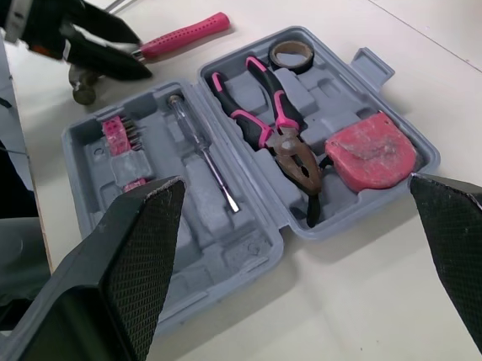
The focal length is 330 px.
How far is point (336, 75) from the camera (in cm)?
29.7
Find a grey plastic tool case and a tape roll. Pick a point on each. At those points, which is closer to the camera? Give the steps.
Grey plastic tool case: at (226, 249), depth ≈ 22.7 cm
Tape roll: at (295, 47), depth ≈ 32.6 cm
Compare the depths: 22.7 < 32.6
Answer: grey plastic tool case
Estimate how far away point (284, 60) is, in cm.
31.9
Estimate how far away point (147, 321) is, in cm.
7.1
